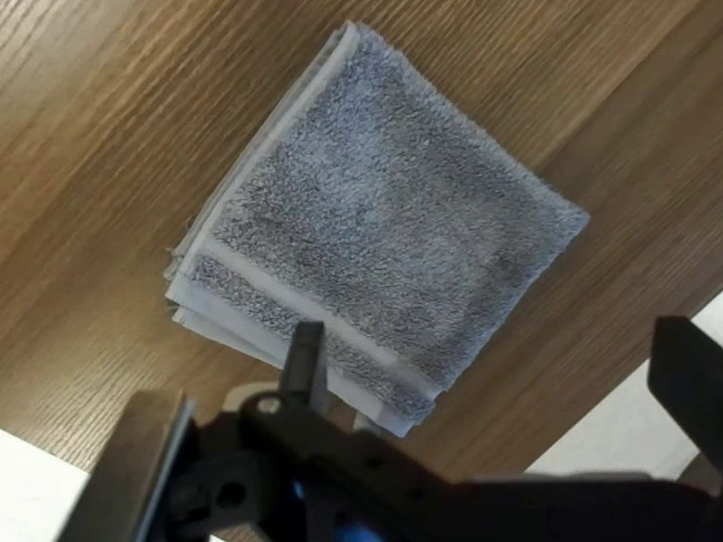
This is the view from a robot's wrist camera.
Operator: For this image, determine the depth of the spot at x=187, y=323.
Robot: 32.7cm.
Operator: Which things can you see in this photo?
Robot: Folded grey towel, wooden surface, black gripper
Operator: In this picture, how far from the camera is the cloth at x=389, y=217?
Robot: 30.5cm.
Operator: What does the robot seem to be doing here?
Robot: Handling or folding a towel
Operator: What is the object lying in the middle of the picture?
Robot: It is a folded grey towel.
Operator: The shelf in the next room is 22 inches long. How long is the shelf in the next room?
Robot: The shelf in the next room is 22 inches long.
